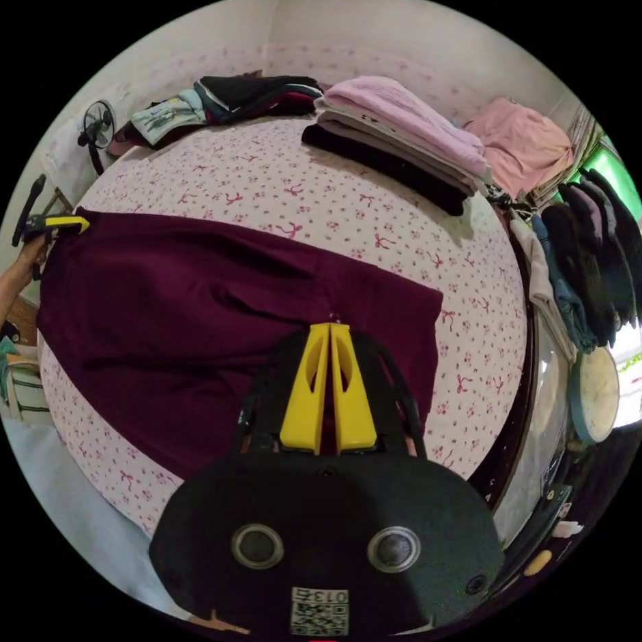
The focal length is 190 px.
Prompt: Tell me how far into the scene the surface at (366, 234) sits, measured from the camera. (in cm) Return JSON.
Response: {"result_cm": 26.0}

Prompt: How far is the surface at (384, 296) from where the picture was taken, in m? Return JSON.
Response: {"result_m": 0.210}

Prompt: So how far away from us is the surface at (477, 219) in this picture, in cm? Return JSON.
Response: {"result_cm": 34.7}

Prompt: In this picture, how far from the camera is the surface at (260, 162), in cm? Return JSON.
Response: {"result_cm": 28.9}

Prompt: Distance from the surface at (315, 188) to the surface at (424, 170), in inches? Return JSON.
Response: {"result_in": 8.8}

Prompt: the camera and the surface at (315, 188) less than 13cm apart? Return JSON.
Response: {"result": false}

